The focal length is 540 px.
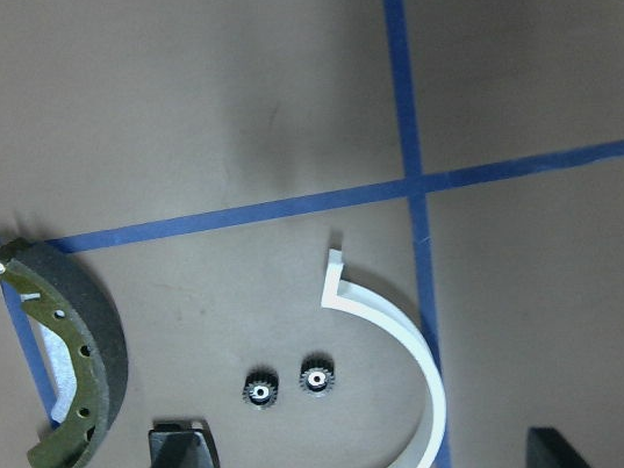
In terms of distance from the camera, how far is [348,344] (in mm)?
327

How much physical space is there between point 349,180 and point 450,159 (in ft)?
0.184

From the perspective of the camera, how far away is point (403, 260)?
0.311 meters

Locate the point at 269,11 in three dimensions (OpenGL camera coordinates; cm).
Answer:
(-2.1, 11.1, -27.3)

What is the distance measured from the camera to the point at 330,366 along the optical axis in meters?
0.330

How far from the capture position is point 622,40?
10.87 inches

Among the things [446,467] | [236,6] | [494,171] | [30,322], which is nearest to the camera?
[236,6]

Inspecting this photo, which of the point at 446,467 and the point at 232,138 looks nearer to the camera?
the point at 232,138

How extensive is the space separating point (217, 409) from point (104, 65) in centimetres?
21.3

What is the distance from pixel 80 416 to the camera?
0.320 m

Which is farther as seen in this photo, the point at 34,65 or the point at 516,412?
the point at 516,412

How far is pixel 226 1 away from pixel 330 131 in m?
0.083

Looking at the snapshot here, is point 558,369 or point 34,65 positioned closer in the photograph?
point 34,65

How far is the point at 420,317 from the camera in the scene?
12.65 inches

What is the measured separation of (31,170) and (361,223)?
0.183 m

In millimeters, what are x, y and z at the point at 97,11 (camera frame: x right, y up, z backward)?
(-107, 111, -273)

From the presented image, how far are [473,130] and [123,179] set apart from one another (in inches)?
7.55

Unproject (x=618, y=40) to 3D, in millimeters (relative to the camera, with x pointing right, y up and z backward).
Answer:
(157, 99, -276)

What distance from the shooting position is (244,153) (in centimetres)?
29.4

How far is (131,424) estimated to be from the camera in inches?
13.53

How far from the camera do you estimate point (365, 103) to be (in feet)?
0.938

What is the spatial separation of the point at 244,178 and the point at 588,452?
28.6cm

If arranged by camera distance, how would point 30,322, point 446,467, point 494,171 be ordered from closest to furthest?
point 494,171 → point 30,322 → point 446,467
